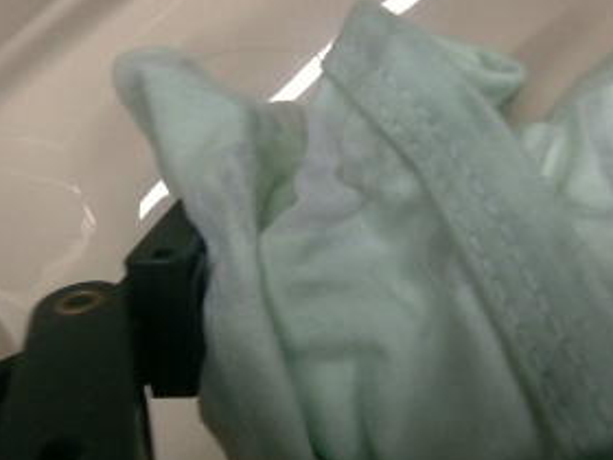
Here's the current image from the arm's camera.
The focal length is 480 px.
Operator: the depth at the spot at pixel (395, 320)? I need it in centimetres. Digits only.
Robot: 7.2
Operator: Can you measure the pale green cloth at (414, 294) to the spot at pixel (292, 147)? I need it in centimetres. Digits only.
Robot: 3.9
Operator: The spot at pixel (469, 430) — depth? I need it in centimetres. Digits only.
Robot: 6.3
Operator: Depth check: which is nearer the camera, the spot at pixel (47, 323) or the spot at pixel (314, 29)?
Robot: spot at pixel (47, 323)
